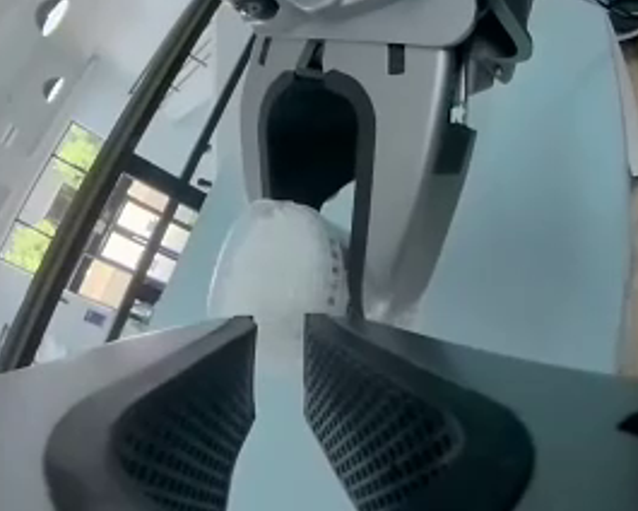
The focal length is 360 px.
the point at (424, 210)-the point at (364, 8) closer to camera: the point at (364, 8)
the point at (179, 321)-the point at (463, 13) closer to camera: the point at (463, 13)
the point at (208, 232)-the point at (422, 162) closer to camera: the point at (422, 162)
